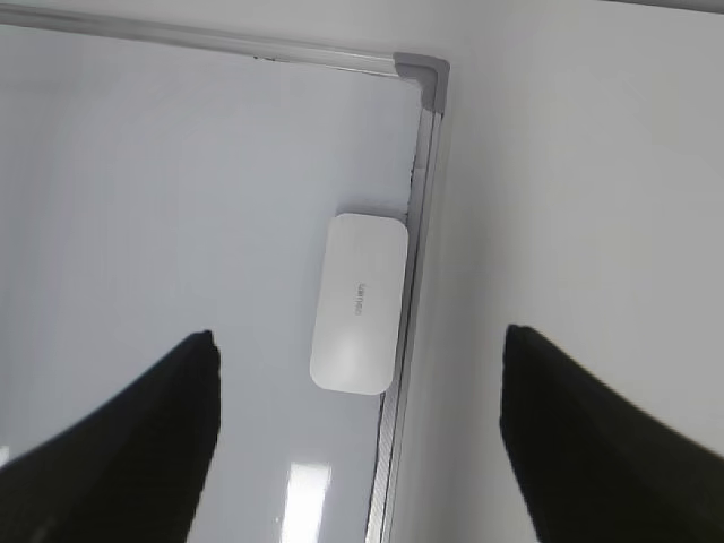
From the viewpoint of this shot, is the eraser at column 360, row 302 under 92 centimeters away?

yes

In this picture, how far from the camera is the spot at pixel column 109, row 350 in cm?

42.6 centimeters

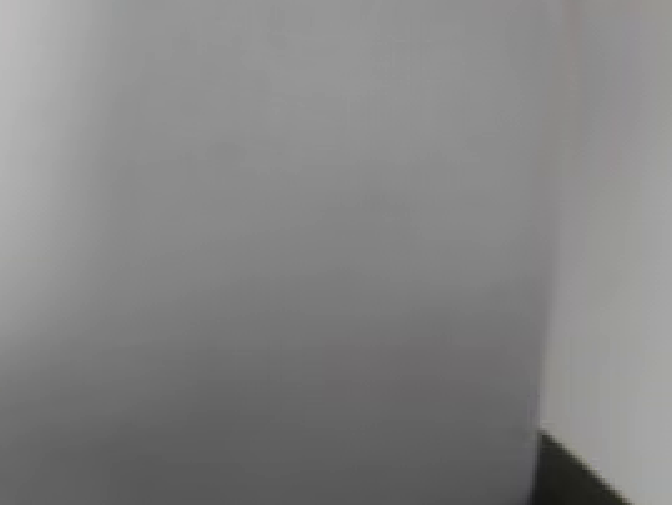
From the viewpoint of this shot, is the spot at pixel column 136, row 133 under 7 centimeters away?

no

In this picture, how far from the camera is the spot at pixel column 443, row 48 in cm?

9.8 centimeters

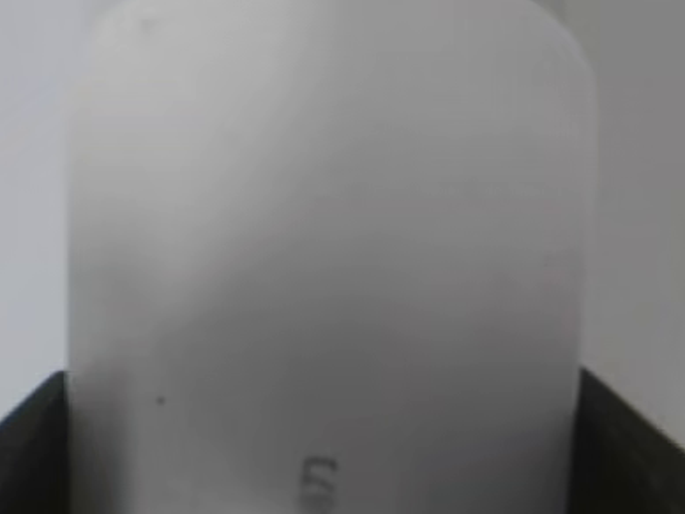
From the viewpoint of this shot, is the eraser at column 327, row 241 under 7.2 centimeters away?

no

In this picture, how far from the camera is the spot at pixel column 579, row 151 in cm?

9.8 centimeters

